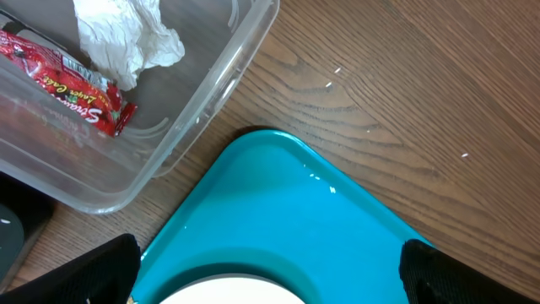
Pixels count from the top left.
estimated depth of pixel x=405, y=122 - 0.264 m.
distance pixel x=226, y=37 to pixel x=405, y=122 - 0.183 m.
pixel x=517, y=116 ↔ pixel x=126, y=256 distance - 0.366 m.
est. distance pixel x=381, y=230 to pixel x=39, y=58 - 0.320 m.
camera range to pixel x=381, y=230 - 0.277 m.
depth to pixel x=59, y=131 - 0.218 m.
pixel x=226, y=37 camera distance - 0.226 m.
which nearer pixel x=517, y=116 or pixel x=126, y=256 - Pixel x=126, y=256.
